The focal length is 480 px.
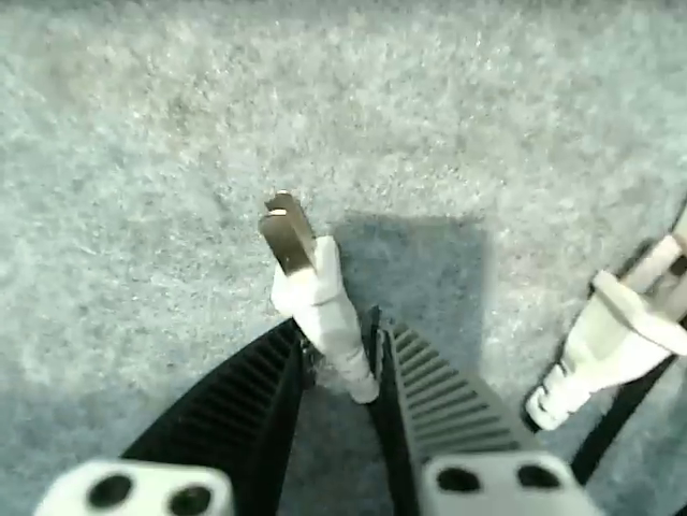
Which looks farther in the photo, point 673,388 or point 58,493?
point 673,388

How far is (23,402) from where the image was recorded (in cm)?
11.8

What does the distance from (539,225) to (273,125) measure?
5.9 centimetres

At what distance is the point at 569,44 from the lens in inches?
3.60

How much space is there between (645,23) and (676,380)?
0.262ft

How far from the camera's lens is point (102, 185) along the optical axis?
0.100m

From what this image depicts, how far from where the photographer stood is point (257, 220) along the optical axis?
0.103m

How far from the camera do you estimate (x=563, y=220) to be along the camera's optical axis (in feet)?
0.336

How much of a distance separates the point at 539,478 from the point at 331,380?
53 mm

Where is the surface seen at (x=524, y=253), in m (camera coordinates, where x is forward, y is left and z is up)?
(0.105, -0.039, 0.001)

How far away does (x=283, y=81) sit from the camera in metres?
0.094

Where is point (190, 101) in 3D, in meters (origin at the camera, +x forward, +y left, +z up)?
(0.095, 0.030, 0.031)

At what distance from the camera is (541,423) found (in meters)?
0.116

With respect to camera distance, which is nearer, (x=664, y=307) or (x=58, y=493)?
(x=58, y=493)

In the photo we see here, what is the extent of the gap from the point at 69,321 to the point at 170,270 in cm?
2.7

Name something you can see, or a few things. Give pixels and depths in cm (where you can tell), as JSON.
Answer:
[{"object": "brass prongs", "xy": [286, 235]}, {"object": "white two-prong plug", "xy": [319, 300], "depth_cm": 9.9}, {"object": "grey carpet", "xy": [140, 141], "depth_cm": 9.7}]

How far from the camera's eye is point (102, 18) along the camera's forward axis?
90 millimetres

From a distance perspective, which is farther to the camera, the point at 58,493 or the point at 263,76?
the point at 263,76
